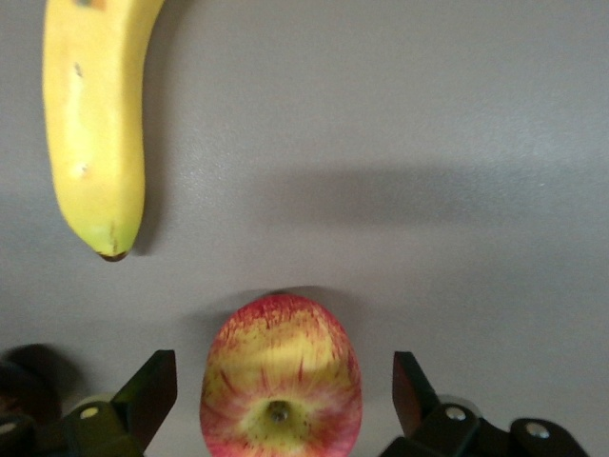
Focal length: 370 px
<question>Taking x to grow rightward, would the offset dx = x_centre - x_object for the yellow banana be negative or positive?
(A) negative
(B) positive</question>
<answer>B</answer>
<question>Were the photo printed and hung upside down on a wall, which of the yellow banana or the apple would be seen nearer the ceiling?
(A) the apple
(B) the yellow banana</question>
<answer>A</answer>
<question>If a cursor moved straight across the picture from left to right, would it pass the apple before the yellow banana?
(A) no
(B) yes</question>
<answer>A</answer>
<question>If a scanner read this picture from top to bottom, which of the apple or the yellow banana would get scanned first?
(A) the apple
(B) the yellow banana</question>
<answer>B</answer>
